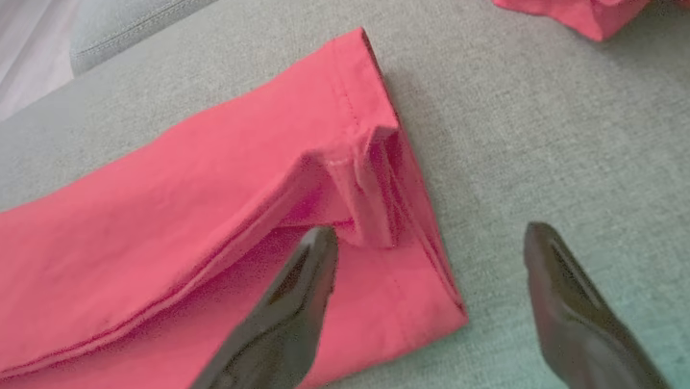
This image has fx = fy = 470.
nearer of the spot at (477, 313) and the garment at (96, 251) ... spot at (477, 313)
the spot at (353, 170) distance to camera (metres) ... 0.14
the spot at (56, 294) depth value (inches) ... 8
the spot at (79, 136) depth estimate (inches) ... 12
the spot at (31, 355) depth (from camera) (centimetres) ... 18
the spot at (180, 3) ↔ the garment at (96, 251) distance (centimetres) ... 40
